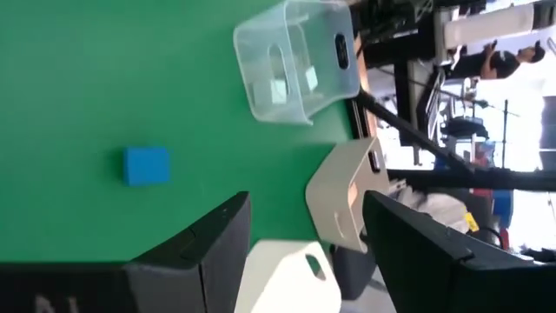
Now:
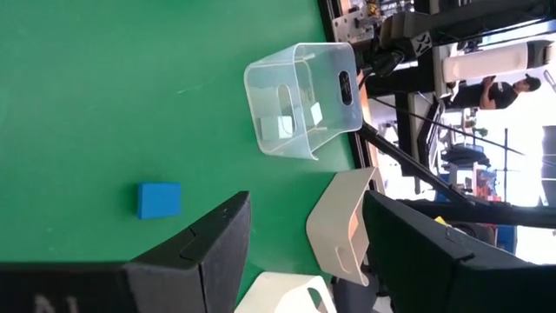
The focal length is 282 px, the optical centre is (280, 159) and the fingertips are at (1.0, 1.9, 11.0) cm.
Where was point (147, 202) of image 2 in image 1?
[135, 169]
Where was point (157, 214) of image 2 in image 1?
[146, 181]
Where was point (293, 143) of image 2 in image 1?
[287, 109]
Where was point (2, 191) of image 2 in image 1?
out of view
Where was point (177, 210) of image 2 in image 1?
[167, 177]
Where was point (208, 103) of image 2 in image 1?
[194, 65]
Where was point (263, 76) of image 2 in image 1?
[254, 39]
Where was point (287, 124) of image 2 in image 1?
[281, 89]
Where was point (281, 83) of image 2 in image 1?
[272, 46]
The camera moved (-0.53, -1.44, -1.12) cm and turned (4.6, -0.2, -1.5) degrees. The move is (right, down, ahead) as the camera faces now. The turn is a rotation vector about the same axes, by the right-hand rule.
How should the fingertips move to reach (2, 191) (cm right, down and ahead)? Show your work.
Same point in image 1: out of view, so can't triangulate
Depth by eye ≈ 17.4 cm
Right of the camera ≈ -17.4 cm
Down from the camera ≈ 2.0 cm
From the fingertips = (right, down, depth) - fingertips = (-17.4, 2.0, 17.4) - (1.0, 1.9, 11.0) = (-18.4, 0.1, 6.4) cm
If I closed now, would that point be between the fingertips? no
